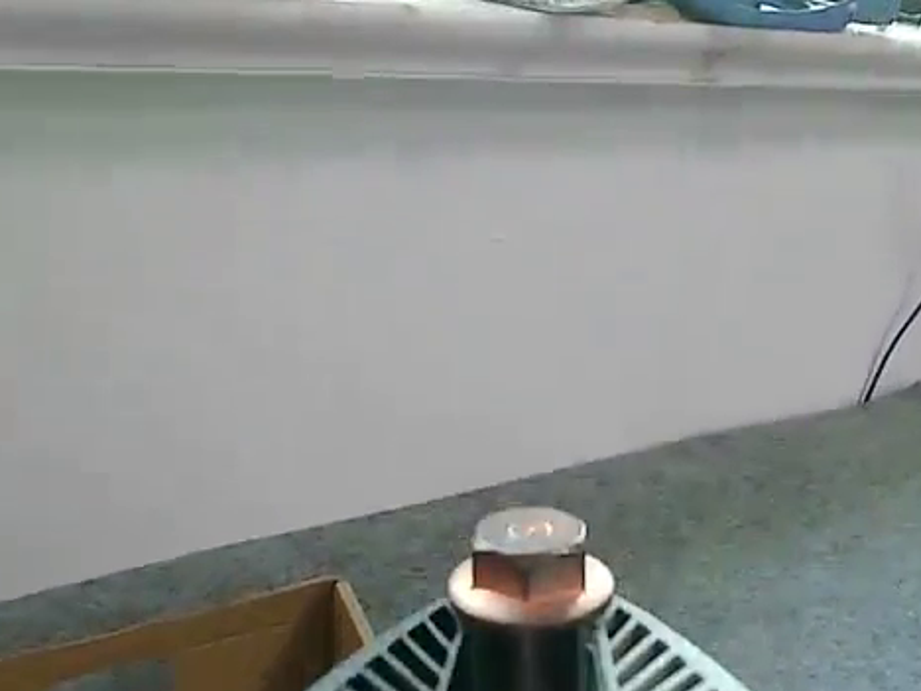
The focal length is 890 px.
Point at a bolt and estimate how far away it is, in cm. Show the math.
Location: (524, 550)
Edge pixels: (471, 555), (585, 555)
Span in pixels = 585 - 471 = 114 px
Real span ~ 1.5 cm
Depth = focal length * real span / span in pixels = 890 * 1.5 / 114 = 11.7 cm
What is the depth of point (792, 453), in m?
0.61
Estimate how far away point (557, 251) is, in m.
0.47
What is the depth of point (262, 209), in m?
0.37
